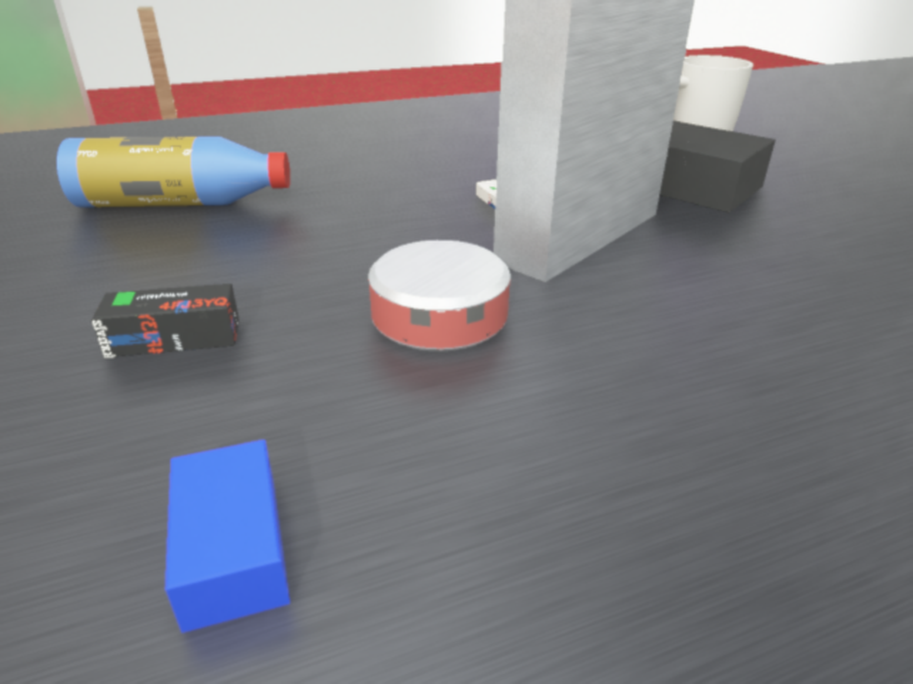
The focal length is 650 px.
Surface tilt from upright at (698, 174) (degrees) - 0°
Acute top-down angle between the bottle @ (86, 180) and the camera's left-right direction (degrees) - 4°
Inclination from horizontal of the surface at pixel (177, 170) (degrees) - 69°
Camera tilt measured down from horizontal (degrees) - 33°
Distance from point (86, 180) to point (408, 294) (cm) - 33.0 cm
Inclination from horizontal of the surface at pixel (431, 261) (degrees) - 0°
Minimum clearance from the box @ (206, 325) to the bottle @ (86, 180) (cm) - 17.7 cm
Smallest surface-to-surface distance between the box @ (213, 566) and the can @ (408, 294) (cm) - 11.7 cm
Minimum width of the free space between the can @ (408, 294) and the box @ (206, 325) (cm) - 8.1 cm
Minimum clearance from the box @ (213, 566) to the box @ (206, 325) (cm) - 11.8 cm
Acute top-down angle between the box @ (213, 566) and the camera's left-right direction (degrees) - 72°
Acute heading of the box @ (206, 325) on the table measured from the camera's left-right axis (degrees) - 11°
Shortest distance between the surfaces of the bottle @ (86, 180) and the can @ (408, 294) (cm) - 18.1 cm
